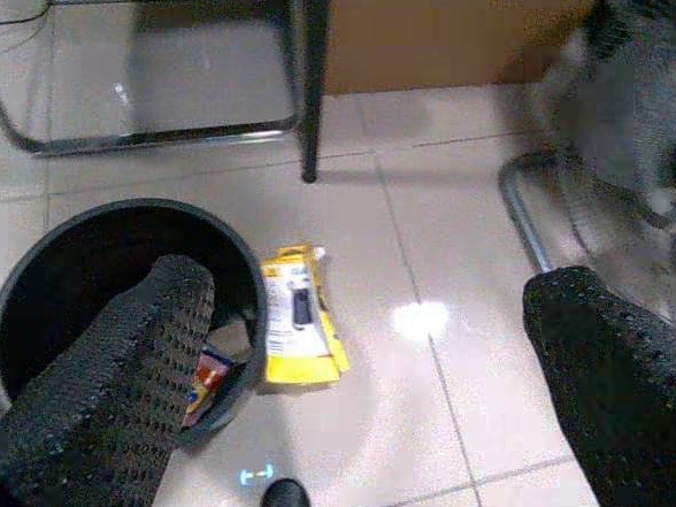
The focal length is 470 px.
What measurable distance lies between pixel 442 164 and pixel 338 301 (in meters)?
0.316

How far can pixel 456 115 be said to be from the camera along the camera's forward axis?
866 millimetres

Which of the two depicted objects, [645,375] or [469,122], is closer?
[645,375]

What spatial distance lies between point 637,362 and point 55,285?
521mm

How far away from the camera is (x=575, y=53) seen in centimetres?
94.9

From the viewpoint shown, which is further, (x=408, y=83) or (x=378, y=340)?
(x=408, y=83)

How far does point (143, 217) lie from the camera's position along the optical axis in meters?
0.467

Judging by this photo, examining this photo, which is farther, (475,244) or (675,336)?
(475,244)

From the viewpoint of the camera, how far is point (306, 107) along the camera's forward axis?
627 mm

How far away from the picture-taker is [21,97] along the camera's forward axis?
79.2cm

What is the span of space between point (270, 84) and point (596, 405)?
862 mm

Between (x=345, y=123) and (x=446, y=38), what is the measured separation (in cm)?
22.1

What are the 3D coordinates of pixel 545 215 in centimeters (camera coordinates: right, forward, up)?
(35.9, 79.7, 6.5)

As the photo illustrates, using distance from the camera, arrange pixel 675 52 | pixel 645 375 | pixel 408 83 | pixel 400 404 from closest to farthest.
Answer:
pixel 645 375 → pixel 675 52 → pixel 400 404 → pixel 408 83

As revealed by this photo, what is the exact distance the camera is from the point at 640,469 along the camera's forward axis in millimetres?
66

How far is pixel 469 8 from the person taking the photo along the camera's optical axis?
71.3 cm

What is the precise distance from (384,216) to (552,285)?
2.245 ft

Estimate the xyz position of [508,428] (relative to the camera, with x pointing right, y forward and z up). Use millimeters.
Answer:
(242, 659, -247)

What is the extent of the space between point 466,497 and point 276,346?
1.058 ft

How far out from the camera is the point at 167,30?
87.7 cm

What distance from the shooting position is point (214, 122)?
31.88 inches

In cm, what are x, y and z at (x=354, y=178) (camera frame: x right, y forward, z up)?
(2.9, 79.2, 12.8)

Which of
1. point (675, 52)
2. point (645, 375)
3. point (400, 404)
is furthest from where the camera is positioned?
point (400, 404)
